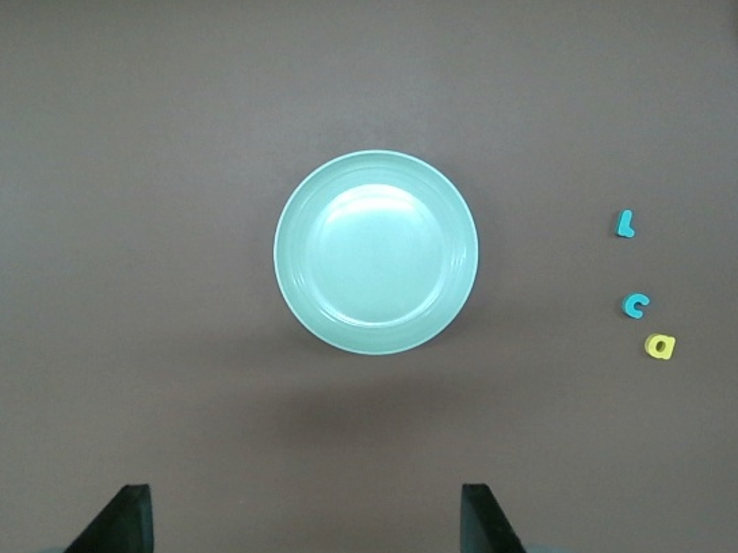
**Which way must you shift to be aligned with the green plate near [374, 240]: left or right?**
right

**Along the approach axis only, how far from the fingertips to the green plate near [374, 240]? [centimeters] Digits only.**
36.7

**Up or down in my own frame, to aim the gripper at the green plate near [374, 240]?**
up

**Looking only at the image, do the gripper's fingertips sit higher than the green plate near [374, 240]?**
no

